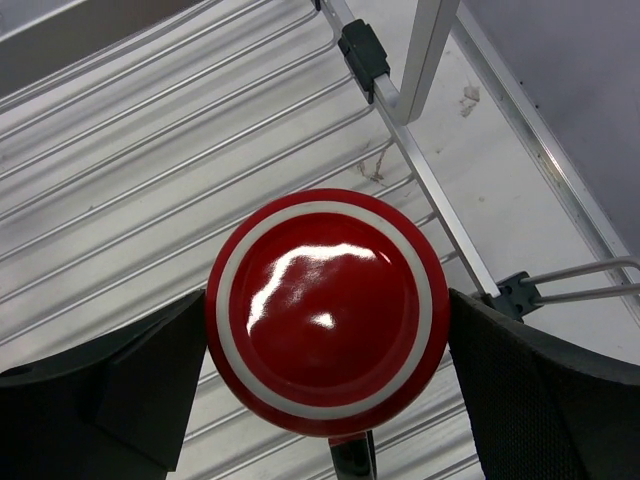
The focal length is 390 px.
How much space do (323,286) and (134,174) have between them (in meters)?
0.215

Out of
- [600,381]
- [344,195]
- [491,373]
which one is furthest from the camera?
[344,195]

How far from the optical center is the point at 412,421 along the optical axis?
0.240 m

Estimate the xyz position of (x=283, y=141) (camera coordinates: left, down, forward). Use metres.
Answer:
(0.031, -0.073, 0.274)

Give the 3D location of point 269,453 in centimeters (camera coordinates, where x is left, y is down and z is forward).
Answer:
(3.7, 13.0, 24.5)

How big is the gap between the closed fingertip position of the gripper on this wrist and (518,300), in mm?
101

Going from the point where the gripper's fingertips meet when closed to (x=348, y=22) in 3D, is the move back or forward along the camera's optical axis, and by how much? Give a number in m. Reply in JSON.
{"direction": "forward", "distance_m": 0.044}

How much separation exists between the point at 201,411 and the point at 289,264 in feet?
0.566

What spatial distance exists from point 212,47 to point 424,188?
0.203 metres

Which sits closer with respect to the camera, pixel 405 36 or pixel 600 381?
pixel 600 381

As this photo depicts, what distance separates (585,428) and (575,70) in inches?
10.51

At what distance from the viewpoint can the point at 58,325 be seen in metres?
0.269

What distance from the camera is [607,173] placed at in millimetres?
271

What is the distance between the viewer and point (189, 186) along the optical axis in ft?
0.903

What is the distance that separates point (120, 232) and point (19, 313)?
0.091m

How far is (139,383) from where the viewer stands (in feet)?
0.309

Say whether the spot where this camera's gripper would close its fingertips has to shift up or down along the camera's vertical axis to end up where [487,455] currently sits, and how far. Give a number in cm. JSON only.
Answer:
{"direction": "down", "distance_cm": 4.0}

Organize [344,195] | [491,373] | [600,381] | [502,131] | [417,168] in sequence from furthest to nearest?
1. [502,131]
2. [417,168]
3. [344,195]
4. [491,373]
5. [600,381]

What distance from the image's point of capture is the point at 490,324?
10.7 centimetres

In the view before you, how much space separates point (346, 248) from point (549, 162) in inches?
8.51

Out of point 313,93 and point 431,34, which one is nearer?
point 431,34

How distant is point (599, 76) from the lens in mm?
241

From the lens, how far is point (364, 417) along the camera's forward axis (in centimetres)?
12.0

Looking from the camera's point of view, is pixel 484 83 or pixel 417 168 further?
pixel 484 83

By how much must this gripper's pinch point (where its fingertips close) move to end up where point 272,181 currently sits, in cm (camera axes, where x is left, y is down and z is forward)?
(3.7, -6.2, 12.1)

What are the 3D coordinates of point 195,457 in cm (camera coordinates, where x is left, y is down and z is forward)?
(8.4, 13.5, 24.8)

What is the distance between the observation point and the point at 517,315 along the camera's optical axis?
0.178 meters
